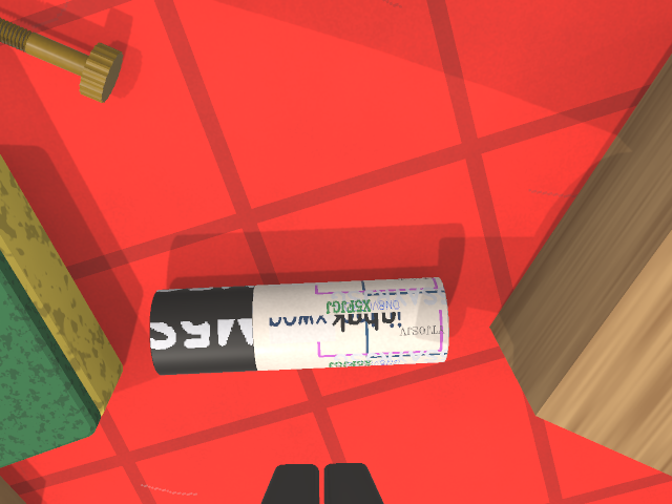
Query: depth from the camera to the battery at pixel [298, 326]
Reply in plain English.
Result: The battery at pixel [298, 326] sits about 160 mm away.
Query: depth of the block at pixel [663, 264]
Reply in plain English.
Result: The block at pixel [663, 264] sits about 136 mm away.
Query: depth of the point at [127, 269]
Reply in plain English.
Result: The point at [127, 269] sits about 175 mm away.
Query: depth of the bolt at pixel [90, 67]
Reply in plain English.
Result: The bolt at pixel [90, 67] sits about 145 mm away.
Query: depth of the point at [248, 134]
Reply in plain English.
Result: The point at [248, 134] sits about 163 mm away.
